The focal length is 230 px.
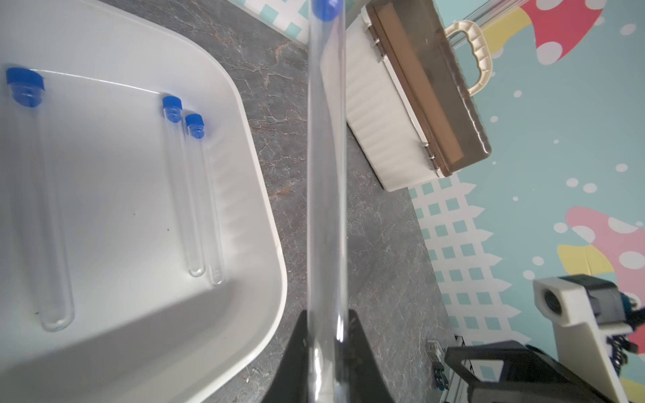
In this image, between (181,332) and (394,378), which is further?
(394,378)

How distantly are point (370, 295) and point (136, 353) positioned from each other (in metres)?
0.31

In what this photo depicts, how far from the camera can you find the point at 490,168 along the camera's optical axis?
568 millimetres

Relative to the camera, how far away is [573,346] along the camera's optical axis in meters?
0.20

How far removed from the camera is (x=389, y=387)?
1.137ft

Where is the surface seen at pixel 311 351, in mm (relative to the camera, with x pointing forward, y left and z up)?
(67, 4, -43)

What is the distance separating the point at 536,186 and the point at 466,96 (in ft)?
1.02

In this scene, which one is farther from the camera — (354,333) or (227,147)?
(227,147)

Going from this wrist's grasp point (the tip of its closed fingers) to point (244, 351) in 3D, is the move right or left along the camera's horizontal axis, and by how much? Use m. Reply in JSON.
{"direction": "left", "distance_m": 0.057}

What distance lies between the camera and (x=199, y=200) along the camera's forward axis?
219 mm

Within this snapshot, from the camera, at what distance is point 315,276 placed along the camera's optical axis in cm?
7.0

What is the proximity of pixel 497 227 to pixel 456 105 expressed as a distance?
34.7cm

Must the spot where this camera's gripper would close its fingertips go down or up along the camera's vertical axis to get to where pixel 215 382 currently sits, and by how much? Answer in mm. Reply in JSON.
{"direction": "down", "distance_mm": 56}

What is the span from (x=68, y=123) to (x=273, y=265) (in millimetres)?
182

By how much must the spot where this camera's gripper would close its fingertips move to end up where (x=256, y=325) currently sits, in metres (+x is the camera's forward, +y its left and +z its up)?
(0.085, 0.055, -0.047)

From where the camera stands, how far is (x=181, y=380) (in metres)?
0.14

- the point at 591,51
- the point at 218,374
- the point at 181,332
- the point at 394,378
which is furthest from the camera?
the point at 591,51

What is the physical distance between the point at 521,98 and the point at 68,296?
30.62 inches

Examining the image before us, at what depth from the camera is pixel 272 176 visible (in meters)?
0.30

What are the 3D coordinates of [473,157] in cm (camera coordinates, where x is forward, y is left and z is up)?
(41.6, -27.4, 6.6)

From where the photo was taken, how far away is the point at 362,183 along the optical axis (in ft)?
1.55

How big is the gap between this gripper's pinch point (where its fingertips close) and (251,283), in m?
0.14

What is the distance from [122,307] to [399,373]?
0.40 meters

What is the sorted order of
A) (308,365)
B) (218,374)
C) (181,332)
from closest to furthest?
(308,365), (218,374), (181,332)

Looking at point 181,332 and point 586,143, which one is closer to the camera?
point 181,332

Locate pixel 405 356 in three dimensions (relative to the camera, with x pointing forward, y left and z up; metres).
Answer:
(0.402, -0.143, -0.269)

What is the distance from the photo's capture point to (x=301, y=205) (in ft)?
1.06
